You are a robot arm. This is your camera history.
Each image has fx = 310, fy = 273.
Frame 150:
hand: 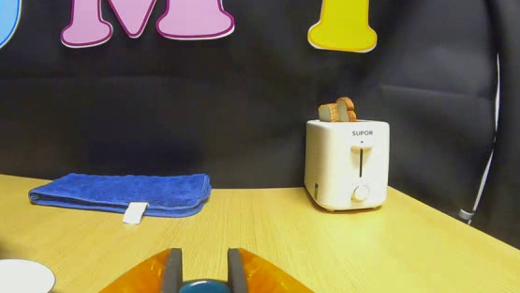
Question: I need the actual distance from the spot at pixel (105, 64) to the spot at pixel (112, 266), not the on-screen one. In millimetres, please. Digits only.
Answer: 489

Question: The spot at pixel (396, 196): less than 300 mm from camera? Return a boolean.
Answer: False

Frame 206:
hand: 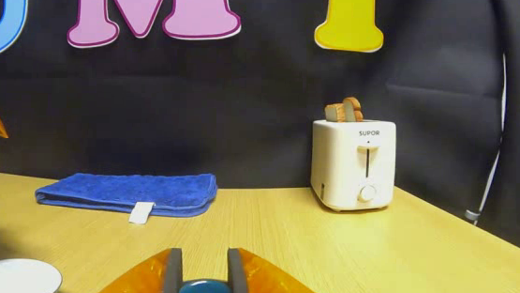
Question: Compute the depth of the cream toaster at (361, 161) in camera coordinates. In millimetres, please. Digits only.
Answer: 475

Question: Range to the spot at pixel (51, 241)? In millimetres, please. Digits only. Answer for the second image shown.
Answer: 337

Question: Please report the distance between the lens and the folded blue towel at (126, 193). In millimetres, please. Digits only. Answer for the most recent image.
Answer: 553

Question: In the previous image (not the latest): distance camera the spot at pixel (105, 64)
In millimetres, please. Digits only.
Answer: 571

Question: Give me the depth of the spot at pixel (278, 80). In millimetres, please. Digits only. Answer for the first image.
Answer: 627

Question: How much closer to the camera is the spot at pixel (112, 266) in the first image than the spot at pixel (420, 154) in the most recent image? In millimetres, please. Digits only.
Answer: 325

